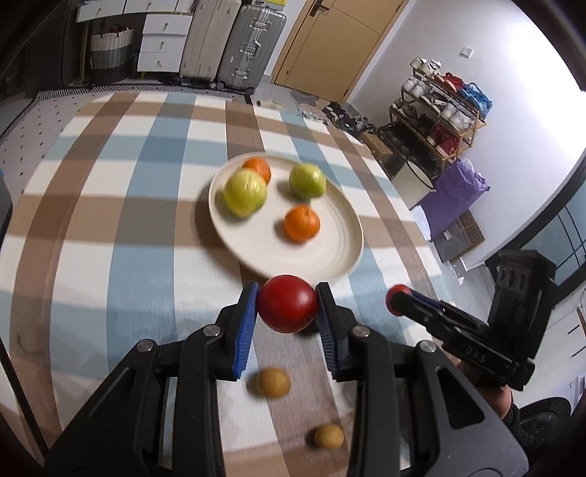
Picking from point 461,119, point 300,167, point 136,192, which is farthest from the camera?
point 461,119

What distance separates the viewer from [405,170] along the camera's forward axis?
1179 mm

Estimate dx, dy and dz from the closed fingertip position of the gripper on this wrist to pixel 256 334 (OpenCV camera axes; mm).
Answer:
(-26, 59, 54)

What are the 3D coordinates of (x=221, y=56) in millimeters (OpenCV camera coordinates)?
(-468, -1241, 1219)

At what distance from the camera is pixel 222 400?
0.137 m

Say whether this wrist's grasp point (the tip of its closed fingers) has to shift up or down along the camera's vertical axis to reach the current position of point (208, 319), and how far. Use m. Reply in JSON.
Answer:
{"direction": "down", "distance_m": 0.043}

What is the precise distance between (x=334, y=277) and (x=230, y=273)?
0.352 feet

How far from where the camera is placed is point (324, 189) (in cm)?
29.1

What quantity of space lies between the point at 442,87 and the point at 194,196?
168.9 centimetres

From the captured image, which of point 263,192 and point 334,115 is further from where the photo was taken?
point 334,115

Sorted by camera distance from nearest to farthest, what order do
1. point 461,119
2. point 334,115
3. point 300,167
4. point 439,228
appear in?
point 300,167 → point 461,119 → point 439,228 → point 334,115

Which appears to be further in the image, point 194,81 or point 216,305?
point 194,81

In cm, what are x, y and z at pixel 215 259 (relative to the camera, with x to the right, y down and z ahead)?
(-7.0, 3.0, 21.3)

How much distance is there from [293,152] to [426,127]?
144.5 cm

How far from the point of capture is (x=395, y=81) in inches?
66.23

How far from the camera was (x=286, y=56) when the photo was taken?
171.2cm

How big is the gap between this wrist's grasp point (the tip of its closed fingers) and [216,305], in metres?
0.090

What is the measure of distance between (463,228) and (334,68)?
6.404 ft

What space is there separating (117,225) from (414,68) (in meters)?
1.964

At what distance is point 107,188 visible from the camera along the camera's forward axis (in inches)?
7.85

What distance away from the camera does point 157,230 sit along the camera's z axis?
0.202m

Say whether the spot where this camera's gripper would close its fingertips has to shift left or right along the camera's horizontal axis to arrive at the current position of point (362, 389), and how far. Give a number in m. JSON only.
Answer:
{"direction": "right", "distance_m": 0.022}

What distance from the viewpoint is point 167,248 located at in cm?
19.7

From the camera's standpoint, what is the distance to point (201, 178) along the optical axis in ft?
0.876

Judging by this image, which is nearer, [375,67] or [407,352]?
[407,352]

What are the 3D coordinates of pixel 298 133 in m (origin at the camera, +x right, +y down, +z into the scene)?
(0.024, -0.202, 0.447)

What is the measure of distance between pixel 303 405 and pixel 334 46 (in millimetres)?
2532
